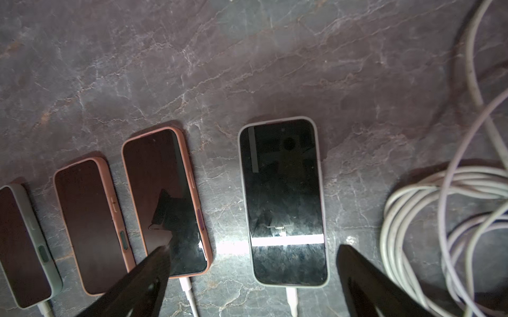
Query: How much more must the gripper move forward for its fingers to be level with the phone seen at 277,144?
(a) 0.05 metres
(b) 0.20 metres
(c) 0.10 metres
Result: (c) 0.10 metres
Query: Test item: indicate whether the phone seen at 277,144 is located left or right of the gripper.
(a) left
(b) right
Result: (b) right
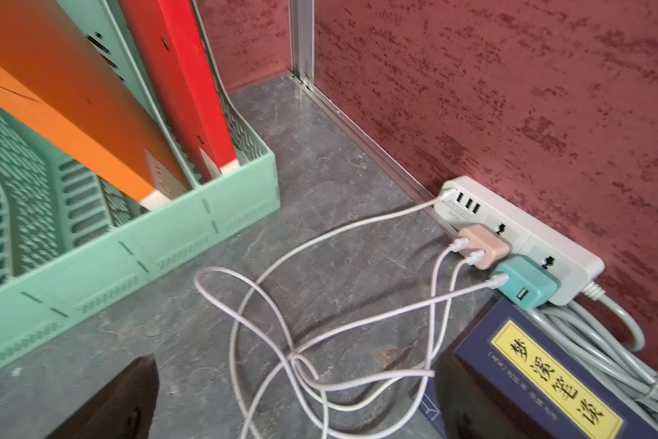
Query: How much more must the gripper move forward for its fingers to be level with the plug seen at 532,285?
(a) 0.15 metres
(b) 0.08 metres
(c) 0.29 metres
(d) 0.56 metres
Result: (a) 0.15 metres
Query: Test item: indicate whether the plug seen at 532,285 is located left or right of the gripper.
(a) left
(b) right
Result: (b) right
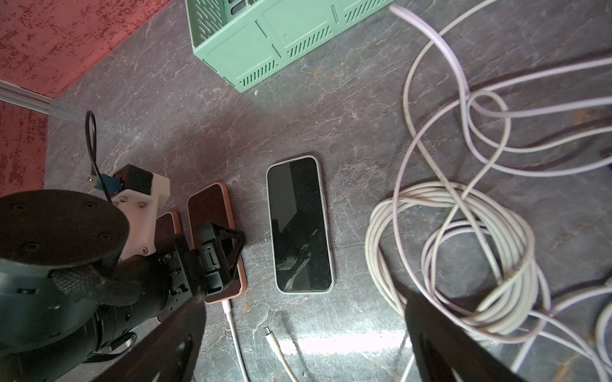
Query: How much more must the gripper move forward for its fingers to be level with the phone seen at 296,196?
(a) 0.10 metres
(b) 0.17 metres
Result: (b) 0.17 metres
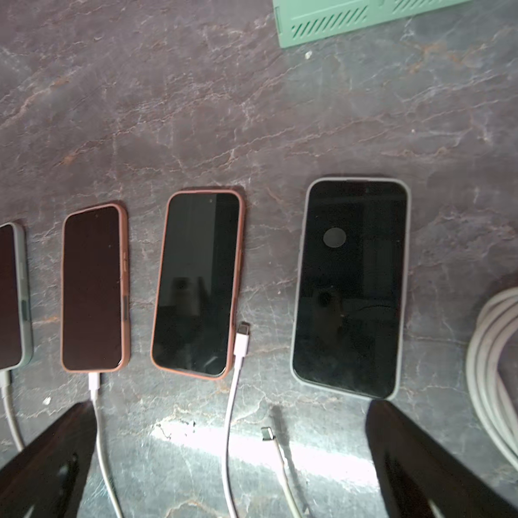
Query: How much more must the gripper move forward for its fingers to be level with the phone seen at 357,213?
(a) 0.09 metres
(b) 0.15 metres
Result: (b) 0.15 metres
